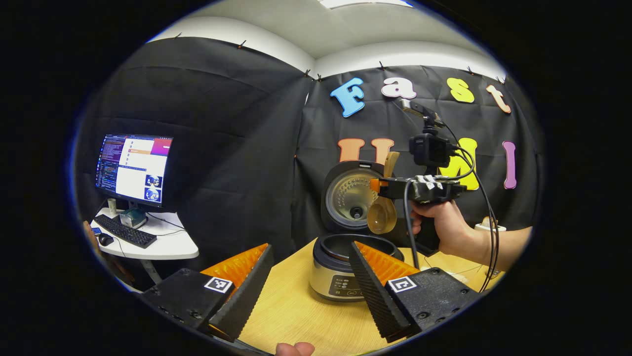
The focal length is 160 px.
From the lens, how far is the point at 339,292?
0.232m

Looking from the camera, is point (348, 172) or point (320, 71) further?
point (320, 71)

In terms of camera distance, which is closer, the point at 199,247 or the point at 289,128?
the point at 199,247

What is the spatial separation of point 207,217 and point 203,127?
19.86 inches

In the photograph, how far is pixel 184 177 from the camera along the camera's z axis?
547 mm

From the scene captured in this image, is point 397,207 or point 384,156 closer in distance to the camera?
point 397,207

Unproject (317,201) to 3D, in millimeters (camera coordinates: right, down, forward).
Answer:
(13, 146, 900)

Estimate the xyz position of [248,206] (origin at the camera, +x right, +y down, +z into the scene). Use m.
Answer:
(-0.363, 0.165, 0.777)

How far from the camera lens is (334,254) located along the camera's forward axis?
28.8cm

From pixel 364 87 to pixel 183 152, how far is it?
1154mm

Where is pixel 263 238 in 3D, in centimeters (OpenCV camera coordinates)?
(-30.3, 39.1, 82.7)

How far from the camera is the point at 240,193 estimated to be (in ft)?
2.464

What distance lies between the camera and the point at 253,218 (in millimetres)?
793

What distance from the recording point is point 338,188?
1.457ft

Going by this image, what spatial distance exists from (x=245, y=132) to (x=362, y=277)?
34.21 inches

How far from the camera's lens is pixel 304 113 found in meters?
1.028

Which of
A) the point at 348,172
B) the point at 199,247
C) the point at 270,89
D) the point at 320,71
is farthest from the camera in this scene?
the point at 320,71

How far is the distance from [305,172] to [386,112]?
0.639 m

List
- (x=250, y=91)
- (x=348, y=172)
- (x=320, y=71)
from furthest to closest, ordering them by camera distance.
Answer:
1. (x=320, y=71)
2. (x=250, y=91)
3. (x=348, y=172)

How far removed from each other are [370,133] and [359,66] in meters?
0.757

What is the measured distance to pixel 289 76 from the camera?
90.9 centimetres

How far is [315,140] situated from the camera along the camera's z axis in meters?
0.948

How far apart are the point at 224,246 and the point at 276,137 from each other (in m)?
0.776
